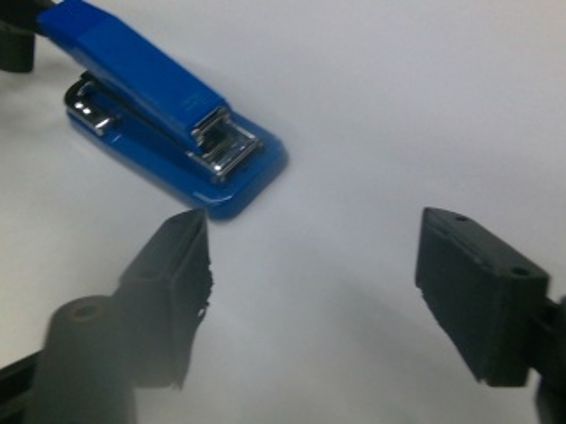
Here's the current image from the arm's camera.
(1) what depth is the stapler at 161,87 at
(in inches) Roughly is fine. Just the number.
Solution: 6
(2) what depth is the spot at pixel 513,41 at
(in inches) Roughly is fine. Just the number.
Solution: 8
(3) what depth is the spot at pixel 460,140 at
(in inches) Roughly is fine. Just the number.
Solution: 7
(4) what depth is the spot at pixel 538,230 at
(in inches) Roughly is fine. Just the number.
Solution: 6
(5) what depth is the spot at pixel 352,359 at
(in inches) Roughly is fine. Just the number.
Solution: 5
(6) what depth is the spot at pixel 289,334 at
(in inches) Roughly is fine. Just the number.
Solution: 5
